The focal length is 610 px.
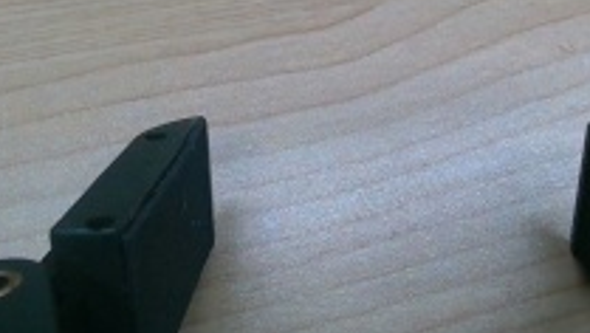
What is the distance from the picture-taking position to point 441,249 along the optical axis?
10.8 cm

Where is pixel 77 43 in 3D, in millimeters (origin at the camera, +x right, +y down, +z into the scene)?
(-46, -26, 131)

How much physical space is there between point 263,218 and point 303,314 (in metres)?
0.02

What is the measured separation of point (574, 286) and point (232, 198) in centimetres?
6.2

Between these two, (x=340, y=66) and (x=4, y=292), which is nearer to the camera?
(x=4, y=292)

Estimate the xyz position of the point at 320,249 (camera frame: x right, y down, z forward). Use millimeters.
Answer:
(5, 15, 109)

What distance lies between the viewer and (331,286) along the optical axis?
106mm

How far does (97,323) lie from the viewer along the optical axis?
0.07m

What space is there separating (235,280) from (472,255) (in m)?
0.04

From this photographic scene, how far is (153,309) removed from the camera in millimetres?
73

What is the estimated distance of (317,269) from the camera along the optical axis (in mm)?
108

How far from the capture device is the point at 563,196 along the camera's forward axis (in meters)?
0.11

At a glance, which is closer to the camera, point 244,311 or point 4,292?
point 4,292

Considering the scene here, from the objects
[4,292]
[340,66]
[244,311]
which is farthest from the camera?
[340,66]

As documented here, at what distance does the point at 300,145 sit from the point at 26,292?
63 millimetres

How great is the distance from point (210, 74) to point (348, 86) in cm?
2.8

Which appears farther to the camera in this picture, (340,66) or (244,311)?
(340,66)

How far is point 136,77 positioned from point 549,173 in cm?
8.4

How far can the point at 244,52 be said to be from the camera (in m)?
0.13

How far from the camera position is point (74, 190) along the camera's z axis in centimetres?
11.6

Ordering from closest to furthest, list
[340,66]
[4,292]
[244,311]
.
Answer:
[4,292] → [244,311] → [340,66]

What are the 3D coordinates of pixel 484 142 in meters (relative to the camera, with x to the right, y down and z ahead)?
(0.037, -0.005, 0.116)

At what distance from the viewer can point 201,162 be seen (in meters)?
0.09
